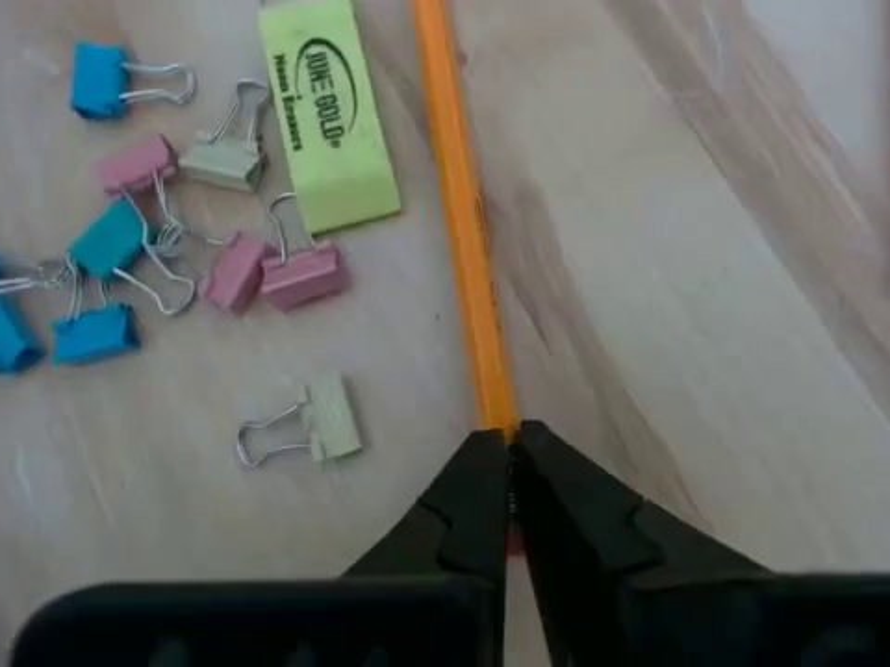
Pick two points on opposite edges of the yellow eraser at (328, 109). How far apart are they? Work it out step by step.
Real size ~ 1.3 cm
Endpoints: (278, 122), (373, 98)
Size in the image = sqrt((373 - 278)**2 + (122 - 98)**2) = 98 px
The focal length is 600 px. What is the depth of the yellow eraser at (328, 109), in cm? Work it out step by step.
Distance from the camera = focal length * real size / size in the image = 600 * 1.3 / 98 = 8.0 cm
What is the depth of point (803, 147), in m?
0.079
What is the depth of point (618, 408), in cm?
7.9
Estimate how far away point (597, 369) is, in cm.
8.0
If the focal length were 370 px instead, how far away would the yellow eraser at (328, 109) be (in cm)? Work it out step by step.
Distance from the camera = focal length * real size / size in the image = 370 * 1.3 / 98 = 4.9 cm
